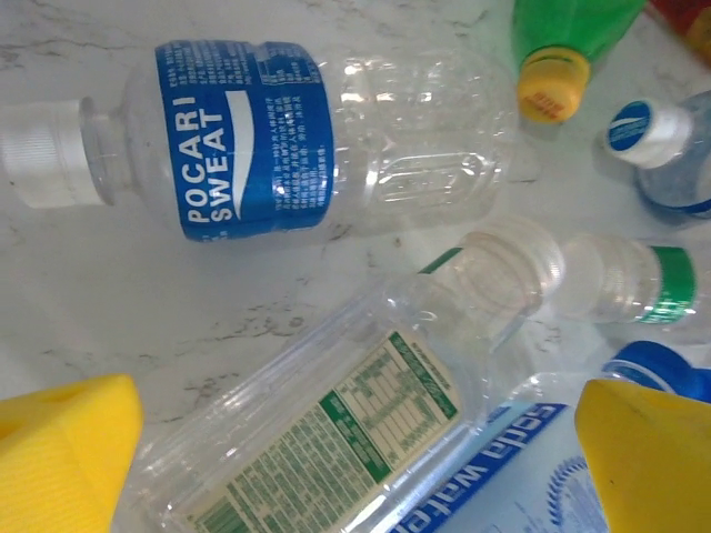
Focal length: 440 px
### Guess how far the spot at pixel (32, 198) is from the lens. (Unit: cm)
11.9 cm

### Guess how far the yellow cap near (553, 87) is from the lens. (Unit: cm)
19.5 cm

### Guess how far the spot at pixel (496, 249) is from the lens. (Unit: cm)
15.6 cm

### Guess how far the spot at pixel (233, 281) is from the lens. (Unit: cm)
16.9 cm

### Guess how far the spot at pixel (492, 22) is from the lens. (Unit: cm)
24.2 cm

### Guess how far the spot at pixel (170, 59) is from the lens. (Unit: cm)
11.7 cm

